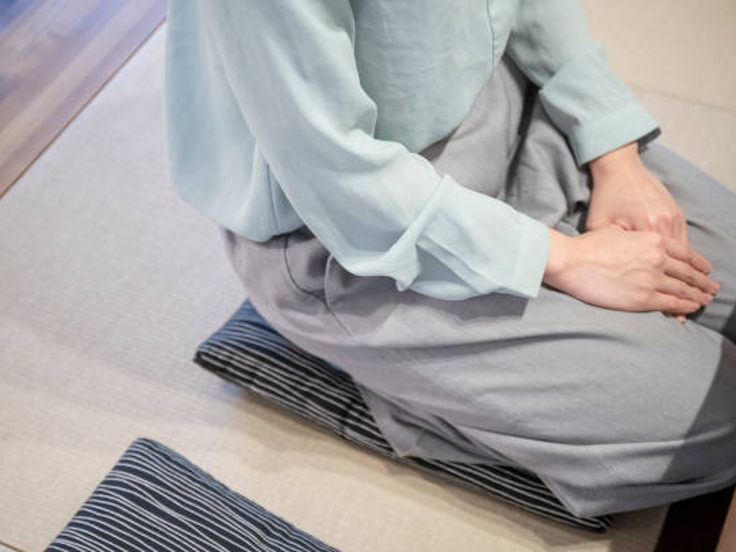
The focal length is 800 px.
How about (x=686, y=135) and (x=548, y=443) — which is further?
(x=686, y=135)

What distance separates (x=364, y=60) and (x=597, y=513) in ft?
1.96

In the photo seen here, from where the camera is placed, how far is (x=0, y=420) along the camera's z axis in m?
1.24

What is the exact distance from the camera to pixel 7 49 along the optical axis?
1.70 meters

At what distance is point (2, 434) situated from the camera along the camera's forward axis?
1.22m

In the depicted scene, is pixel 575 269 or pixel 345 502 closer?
pixel 575 269

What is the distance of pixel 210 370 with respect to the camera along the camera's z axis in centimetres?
117

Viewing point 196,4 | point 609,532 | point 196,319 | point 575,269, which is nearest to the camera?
point 196,4

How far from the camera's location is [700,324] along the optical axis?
102cm

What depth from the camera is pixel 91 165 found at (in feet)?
4.98

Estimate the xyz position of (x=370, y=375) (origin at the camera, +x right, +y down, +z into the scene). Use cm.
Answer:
(0, 12, 98)

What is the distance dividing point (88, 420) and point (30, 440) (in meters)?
0.09

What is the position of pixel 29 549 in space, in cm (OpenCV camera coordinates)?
(-47, 38, 111)

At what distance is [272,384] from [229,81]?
0.54 m

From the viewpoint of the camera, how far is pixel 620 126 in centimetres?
100

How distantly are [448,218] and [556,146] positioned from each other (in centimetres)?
30

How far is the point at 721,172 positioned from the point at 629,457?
703 millimetres

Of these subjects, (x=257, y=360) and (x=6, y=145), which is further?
(x=6, y=145)

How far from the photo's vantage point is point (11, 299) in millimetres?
1361

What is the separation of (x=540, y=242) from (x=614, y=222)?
7.2 inches

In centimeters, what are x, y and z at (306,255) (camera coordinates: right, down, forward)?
(-7, -2, 90)

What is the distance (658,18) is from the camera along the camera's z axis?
1.60 m

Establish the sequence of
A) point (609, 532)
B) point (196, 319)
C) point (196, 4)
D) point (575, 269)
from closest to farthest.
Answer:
point (196, 4) < point (575, 269) < point (609, 532) < point (196, 319)
